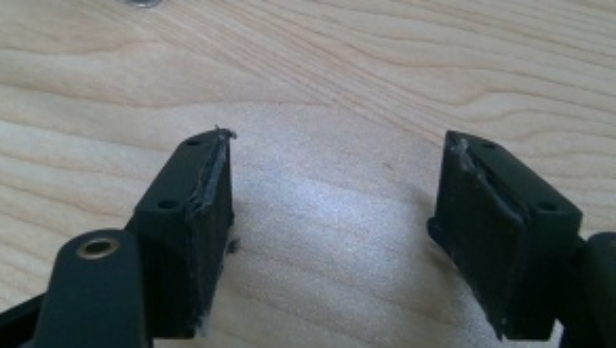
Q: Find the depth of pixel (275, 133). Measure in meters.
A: About 0.120 m.
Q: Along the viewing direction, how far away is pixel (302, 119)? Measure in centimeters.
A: It's roughly 12.3 cm from the lens.
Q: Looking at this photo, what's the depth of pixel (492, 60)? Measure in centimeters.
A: Around 13.3 cm.
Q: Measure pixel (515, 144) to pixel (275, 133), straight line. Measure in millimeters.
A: Around 63 mm, point to point.
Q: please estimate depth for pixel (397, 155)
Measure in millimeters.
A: It's 118 mm away.
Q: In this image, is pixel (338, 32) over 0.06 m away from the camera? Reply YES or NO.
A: YES
